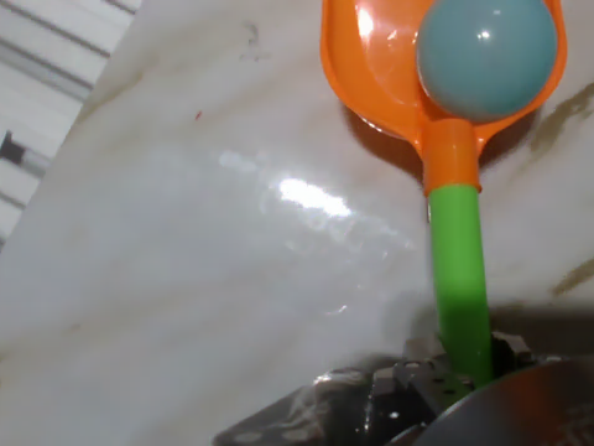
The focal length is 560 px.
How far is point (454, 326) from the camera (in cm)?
19.5
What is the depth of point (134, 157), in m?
0.287
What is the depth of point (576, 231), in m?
0.286
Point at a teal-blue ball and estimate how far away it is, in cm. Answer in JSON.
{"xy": [488, 41], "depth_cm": 19.5}
